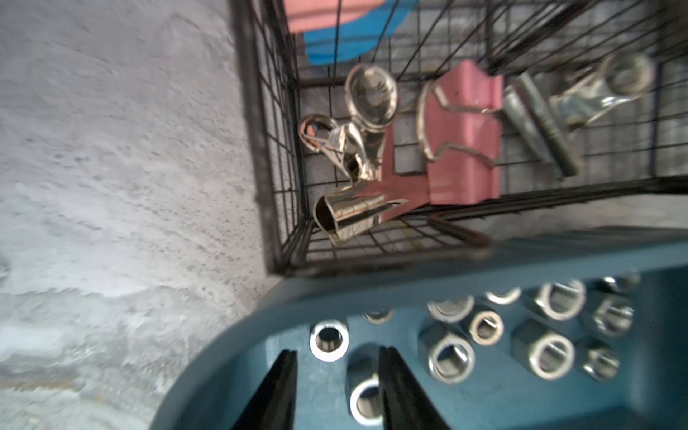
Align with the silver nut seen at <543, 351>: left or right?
Right
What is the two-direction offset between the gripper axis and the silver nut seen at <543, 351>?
0.110 metres to the right, then 0.029 metres down
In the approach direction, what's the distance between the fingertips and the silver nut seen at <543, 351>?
Approximately 0.022 metres
